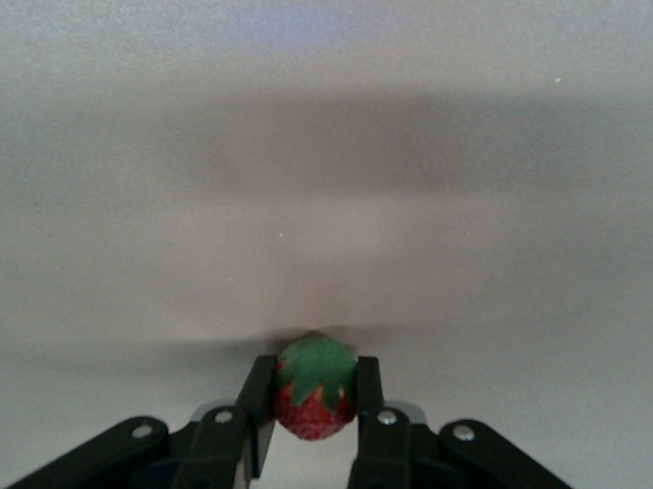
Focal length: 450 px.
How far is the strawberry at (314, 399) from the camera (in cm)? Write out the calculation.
Actual span ~ 3.3 cm
Opposite edges: (313, 440), (316, 335)
Span in the image = sqrt((316 - 313)**2 + (440 - 335)**2) = 105 px
Depth = focal length * actual span / span in the image = 450 * 3.3 / 105 = 14.1 cm
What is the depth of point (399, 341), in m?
0.162
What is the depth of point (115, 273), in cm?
14.6
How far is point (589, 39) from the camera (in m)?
0.132
